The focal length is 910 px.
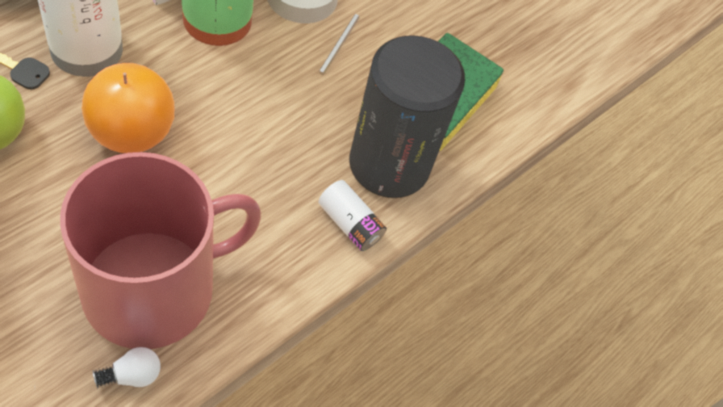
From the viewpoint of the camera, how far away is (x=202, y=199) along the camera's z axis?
1.897ft

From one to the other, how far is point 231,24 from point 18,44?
0.171 m

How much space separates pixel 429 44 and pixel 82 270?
27.8cm

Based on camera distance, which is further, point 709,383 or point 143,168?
point 709,383

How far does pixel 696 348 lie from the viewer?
1.489 metres

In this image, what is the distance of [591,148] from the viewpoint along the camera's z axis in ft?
5.473

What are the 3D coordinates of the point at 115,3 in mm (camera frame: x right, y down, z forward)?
(-187, -152, 693)

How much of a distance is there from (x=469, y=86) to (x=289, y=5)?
0.168 metres

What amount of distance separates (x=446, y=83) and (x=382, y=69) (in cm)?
4.5

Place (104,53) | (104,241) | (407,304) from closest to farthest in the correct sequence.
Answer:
1. (104,241)
2. (104,53)
3. (407,304)

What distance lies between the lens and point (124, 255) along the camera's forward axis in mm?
650

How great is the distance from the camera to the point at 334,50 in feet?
2.537

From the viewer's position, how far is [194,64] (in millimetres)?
750

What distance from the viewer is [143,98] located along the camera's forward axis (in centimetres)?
65.5

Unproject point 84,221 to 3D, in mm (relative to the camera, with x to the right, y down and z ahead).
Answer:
(-181, 12, 595)

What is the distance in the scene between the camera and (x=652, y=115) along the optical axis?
5.679 feet

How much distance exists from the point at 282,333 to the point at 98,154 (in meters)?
0.201

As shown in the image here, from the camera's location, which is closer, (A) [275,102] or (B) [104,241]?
(B) [104,241]

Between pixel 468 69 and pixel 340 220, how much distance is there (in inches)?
7.14

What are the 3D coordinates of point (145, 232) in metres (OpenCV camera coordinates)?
(-0.156, 0.021, 0.659)

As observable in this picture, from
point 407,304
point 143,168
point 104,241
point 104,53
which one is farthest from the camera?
point 407,304

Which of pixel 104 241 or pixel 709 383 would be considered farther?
pixel 709 383

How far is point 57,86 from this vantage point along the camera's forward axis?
72.0 cm
